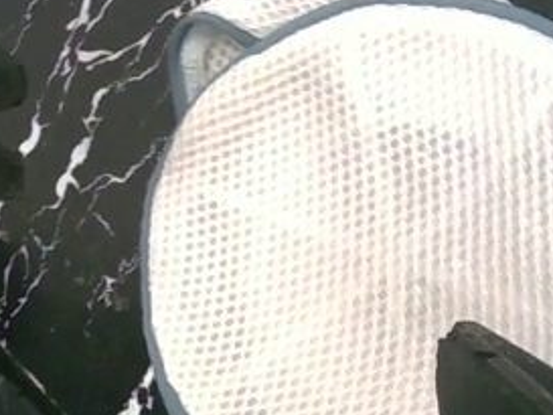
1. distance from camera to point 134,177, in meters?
0.367 m or so.
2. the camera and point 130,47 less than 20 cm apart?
no
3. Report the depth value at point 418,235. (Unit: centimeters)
The depth is 26.4 cm.
